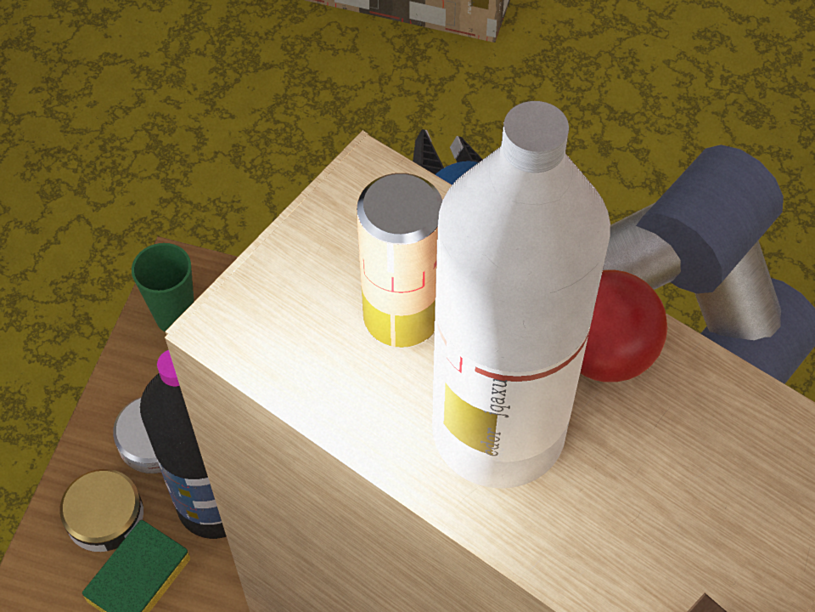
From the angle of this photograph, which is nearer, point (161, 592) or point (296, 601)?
point (296, 601)

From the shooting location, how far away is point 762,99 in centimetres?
296.8

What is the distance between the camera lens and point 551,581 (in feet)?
2.737

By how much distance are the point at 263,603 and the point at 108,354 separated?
1.300ft

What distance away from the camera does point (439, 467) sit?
87.5cm

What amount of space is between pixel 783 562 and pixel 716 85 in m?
2.289

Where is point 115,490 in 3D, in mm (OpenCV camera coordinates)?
(-315, 199, 1453)

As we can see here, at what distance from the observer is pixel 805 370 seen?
2.615m

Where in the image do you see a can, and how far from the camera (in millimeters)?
(100, 509), 1442 millimeters

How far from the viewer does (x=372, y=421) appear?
892 mm

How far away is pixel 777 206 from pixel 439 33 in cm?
191.1

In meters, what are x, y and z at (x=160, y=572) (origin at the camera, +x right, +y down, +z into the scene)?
(-0.259, 0.279, 1.414)

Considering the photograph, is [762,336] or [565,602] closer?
[565,602]

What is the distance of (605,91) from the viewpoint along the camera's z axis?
9.782 feet

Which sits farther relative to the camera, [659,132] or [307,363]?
[659,132]

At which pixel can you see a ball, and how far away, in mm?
(624,329), 850 mm

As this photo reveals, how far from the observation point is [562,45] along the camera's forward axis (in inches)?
120.17

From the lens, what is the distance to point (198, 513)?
140.4cm

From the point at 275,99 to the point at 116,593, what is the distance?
1.742 m
